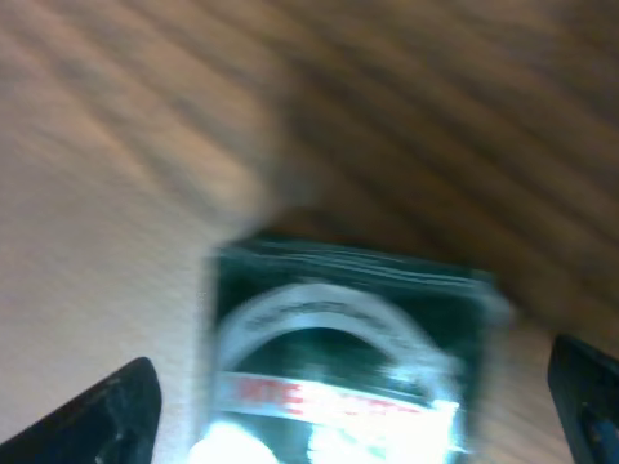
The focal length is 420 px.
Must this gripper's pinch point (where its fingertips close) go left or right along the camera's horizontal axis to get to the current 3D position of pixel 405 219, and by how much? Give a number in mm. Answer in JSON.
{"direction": "right", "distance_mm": 18}

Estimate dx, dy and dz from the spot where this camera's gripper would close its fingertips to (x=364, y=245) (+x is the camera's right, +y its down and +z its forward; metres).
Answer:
(0.008, -0.031, 0.017)

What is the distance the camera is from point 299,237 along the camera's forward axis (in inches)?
4.57

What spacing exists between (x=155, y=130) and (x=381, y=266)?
0.08 m

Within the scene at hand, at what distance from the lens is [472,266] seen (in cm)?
10.5

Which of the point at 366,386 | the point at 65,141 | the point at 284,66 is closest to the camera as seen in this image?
the point at 366,386

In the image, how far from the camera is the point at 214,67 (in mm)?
116

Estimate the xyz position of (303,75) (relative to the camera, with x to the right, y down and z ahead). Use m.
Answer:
(-0.001, -0.041, 0.110)

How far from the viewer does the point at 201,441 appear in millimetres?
103

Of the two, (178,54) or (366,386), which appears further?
(178,54)

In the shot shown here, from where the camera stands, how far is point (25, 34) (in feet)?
0.43

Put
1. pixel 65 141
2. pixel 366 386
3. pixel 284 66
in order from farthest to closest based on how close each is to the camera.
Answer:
pixel 65 141
pixel 284 66
pixel 366 386

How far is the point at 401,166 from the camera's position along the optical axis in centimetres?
10.7

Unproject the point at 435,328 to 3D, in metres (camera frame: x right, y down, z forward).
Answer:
(0.027, 0.020, 0.087)

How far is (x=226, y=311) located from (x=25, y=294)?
0.285 ft

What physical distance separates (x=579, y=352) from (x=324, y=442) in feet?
0.19

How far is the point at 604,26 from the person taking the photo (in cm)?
9.1

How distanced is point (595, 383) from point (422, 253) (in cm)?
4.9

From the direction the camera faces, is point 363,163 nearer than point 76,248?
Yes

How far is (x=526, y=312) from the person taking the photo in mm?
103

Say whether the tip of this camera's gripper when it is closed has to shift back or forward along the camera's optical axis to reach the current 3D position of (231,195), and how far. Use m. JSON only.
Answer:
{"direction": "forward", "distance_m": 0.025}

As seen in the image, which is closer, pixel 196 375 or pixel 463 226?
pixel 463 226

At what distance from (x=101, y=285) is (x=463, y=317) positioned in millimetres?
109

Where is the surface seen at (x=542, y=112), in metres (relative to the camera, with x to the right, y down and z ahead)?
(0.056, -0.029, 0.096)

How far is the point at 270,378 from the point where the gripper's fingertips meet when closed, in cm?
1.6

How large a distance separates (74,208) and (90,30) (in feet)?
0.17

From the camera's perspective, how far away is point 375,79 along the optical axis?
0.346 ft
